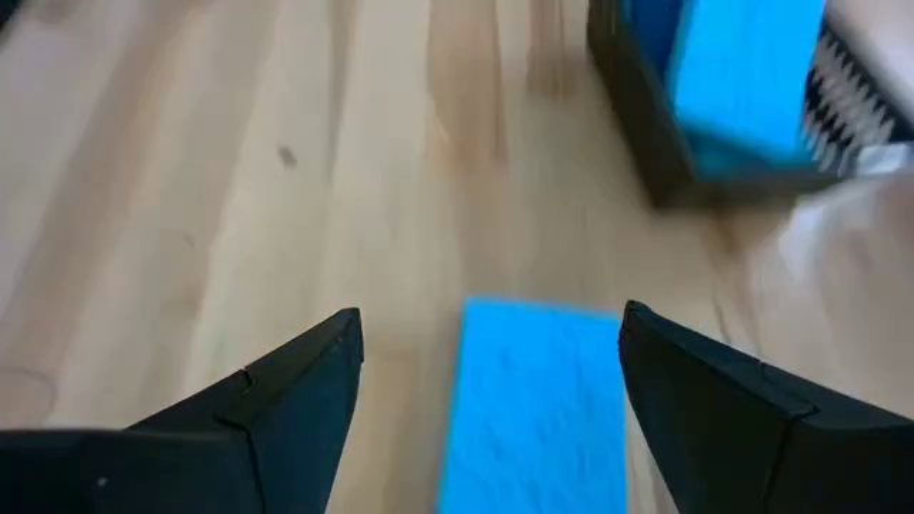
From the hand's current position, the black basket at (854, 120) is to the right.
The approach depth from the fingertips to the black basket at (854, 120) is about 4.7 inches.
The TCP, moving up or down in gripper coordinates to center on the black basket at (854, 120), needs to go 1.5 inches up.
